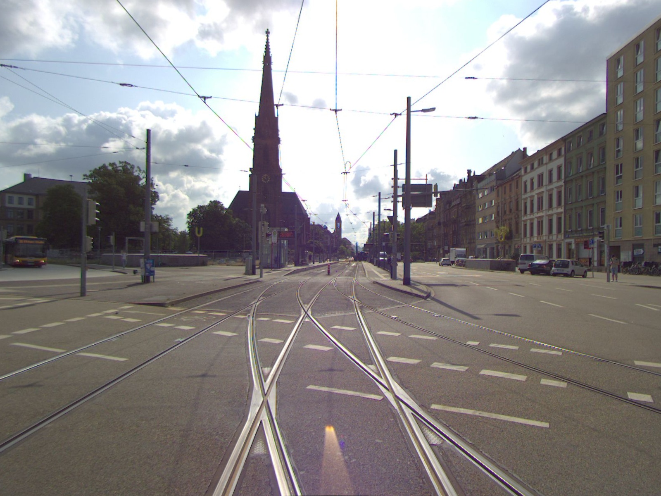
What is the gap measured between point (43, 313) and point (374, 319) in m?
8.00

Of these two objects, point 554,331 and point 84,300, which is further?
point 84,300

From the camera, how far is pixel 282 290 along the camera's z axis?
17.6m

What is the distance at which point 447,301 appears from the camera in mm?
13502

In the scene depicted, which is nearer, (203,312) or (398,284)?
(203,312)

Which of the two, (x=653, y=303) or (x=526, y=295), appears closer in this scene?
(x=653, y=303)

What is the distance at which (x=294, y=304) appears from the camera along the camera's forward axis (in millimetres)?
12424

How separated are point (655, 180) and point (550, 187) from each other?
19.5m

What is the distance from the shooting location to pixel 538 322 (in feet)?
30.4

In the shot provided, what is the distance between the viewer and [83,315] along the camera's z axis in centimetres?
967

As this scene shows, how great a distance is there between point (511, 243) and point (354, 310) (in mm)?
69178

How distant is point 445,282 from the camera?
71.7 feet

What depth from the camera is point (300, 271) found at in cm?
3637

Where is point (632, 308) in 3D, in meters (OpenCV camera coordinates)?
(8.65, 1.66, 11.51)

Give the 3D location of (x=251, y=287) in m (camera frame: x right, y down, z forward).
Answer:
(-3.56, 1.72, 18.33)

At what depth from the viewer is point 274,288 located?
18.4 m

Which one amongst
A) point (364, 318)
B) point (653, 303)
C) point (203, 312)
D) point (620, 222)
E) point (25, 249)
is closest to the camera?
point (364, 318)

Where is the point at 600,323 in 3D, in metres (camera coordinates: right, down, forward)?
(6.05, 1.62, 9.01)

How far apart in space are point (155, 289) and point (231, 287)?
323 cm

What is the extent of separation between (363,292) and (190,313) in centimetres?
836

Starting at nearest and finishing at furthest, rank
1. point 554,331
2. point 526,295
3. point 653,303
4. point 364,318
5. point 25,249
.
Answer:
point 554,331 → point 364,318 → point 653,303 → point 526,295 → point 25,249

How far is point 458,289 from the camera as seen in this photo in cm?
1757

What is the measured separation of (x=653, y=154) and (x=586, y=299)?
113 feet
